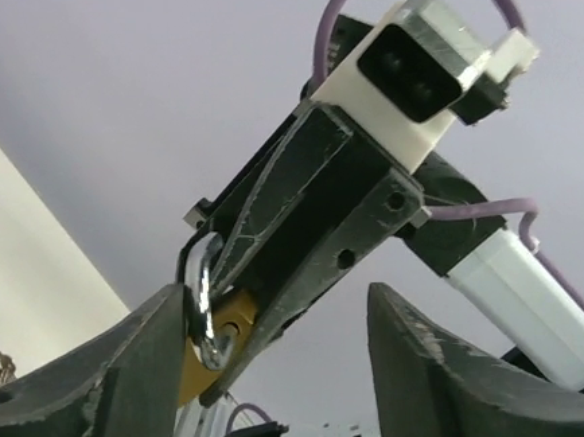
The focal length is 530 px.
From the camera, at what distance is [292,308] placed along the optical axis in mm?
207

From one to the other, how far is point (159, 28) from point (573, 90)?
53.9 cm

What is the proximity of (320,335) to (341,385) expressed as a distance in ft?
0.29

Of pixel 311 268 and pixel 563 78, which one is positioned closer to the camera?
pixel 311 268

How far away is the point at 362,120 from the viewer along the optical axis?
23.1 centimetres

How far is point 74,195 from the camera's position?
28.51 inches

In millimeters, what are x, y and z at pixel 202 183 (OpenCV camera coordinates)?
(-123, -48, 720)

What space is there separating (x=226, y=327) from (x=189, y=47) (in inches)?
22.00

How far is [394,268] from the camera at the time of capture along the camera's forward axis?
73.4 centimetres

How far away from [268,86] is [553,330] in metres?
0.45

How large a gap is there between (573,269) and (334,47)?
609mm

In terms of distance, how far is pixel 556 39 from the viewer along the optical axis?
2.178 feet

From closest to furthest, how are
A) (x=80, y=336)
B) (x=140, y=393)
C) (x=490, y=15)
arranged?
1. (x=140, y=393)
2. (x=80, y=336)
3. (x=490, y=15)

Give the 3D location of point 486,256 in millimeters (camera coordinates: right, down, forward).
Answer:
(127, 25, 344)

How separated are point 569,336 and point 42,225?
0.55 meters

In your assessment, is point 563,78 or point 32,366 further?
point 563,78

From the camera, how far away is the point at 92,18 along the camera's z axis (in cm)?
66.9

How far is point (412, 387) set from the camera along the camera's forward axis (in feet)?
0.32

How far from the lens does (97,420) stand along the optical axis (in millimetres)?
75

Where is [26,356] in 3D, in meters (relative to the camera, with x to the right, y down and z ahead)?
(-0.242, 0.126, 0.468)

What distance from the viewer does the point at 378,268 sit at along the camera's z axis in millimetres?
734

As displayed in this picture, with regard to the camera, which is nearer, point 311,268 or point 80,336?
point 311,268

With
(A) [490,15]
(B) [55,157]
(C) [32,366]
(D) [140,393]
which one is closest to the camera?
(D) [140,393]
